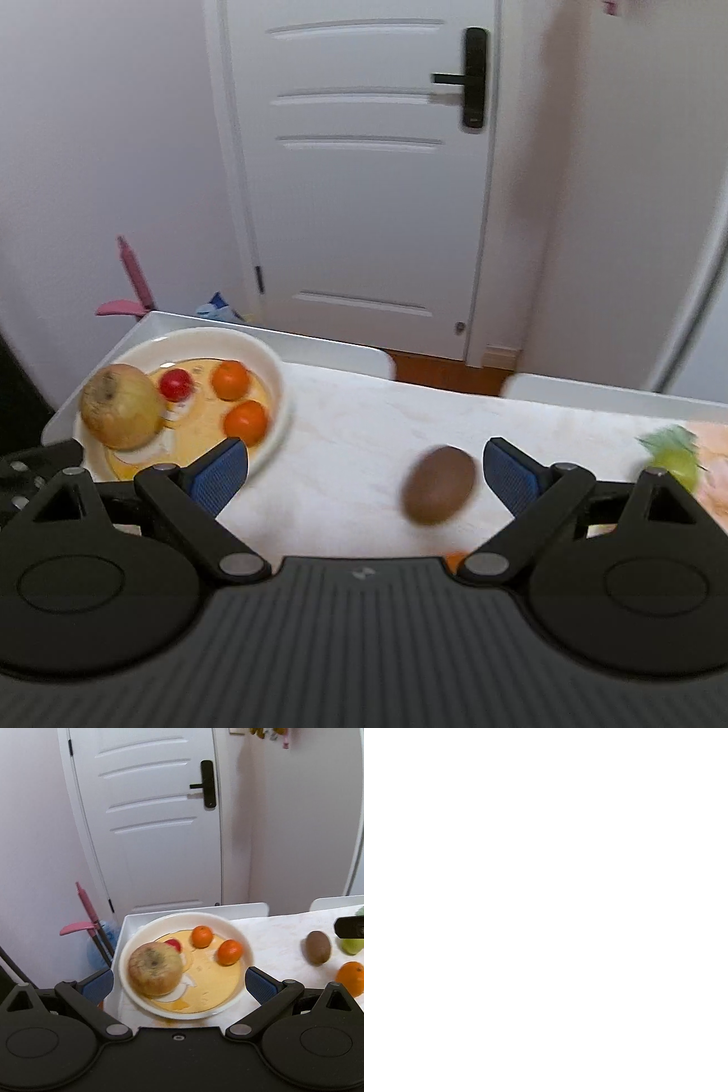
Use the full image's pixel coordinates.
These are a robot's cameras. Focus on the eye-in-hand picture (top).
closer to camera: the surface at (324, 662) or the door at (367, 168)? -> It looks like the surface at (324, 662) is nearer.
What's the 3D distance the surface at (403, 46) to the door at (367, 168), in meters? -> Close to 0.378 meters.
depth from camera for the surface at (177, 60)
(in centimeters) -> The surface at (177, 60) sits about 82.3 centimeters away.
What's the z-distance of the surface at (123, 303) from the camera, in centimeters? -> Roughly 57.2 centimeters.
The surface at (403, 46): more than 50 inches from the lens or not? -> No
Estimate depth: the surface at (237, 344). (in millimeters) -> Roughly 393 millimeters from the viewpoint.
